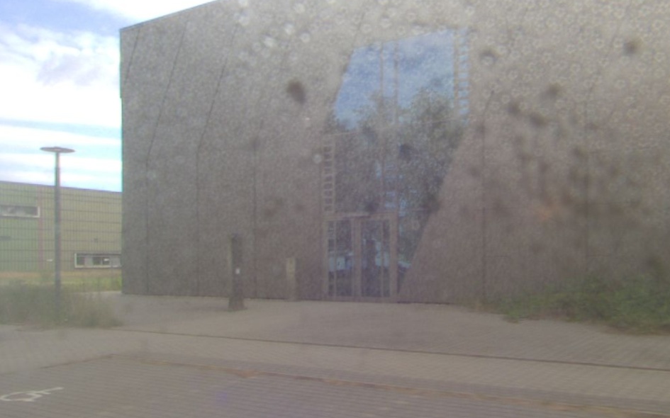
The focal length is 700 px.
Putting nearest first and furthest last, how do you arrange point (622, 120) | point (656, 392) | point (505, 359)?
point (656, 392), point (505, 359), point (622, 120)

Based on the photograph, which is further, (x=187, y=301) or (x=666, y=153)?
(x=187, y=301)

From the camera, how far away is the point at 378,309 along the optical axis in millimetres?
18205

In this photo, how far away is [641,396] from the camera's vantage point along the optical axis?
731 centimetres

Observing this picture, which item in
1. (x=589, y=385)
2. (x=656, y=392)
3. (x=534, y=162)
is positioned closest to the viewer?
(x=656, y=392)

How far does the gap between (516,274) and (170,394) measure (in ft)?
37.9

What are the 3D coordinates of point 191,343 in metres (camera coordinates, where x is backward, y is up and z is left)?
(-12.68, -2.36, 2.61)

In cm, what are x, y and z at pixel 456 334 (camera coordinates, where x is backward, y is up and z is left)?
(-1266, -224, -225)

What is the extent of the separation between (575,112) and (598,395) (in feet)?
36.2

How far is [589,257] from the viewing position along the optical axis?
16659 mm

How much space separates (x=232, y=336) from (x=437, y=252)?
7.50m

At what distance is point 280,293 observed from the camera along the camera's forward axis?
73.8ft

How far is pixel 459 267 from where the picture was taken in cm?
1872

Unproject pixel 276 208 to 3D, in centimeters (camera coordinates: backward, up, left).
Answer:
(-2289, -2, 190)

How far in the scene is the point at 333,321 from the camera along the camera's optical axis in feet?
51.6

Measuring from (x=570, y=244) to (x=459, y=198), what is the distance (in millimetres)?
3314

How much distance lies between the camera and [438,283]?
1912cm

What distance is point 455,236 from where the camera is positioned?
18.9m

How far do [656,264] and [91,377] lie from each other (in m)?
12.4

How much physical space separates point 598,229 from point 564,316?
2838 mm

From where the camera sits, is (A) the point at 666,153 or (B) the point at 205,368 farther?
(A) the point at 666,153

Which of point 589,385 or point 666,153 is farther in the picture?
point 666,153

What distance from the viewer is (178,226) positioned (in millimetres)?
25624
